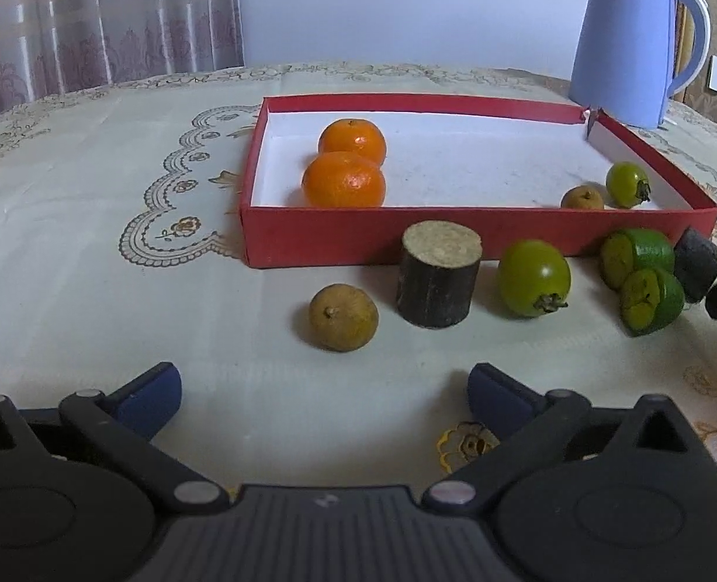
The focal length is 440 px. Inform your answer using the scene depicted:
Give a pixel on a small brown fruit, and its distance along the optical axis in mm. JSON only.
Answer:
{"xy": [582, 197], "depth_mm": 232}

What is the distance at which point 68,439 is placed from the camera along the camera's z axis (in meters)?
0.078

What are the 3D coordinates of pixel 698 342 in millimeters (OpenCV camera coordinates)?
(176, 30, 173)

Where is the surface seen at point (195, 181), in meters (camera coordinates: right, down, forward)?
(-0.111, -0.074, 0.278)

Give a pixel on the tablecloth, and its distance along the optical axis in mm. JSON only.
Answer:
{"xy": [46, 254], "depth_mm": 206}

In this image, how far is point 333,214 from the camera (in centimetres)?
18.8

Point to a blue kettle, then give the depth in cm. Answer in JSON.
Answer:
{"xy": [630, 44], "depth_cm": 42.5}

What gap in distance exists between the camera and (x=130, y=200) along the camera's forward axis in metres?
0.257

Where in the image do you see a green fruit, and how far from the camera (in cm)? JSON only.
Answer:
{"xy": [535, 278], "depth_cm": 17.2}

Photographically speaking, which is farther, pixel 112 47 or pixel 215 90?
pixel 112 47

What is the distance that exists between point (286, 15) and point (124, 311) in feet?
3.958

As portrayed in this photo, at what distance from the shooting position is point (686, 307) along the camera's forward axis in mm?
195

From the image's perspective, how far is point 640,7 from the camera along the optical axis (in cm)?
38.8

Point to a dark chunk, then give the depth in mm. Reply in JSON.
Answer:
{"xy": [698, 261], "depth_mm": 190}

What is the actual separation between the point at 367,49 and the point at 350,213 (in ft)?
3.625

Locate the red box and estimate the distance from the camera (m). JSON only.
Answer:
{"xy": [373, 237], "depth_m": 0.198}

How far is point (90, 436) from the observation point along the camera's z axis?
7.0 cm

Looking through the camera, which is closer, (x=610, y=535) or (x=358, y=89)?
(x=610, y=535)

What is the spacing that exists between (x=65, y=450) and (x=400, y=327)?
0.134 m

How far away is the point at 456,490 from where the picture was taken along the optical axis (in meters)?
0.063

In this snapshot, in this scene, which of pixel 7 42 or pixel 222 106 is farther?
pixel 7 42

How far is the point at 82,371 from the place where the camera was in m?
0.148

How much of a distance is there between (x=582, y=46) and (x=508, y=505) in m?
0.637
